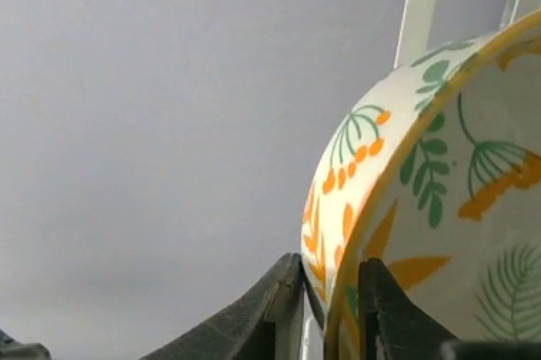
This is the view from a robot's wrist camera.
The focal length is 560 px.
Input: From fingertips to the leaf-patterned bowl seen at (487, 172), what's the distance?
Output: 6.9 centimeters
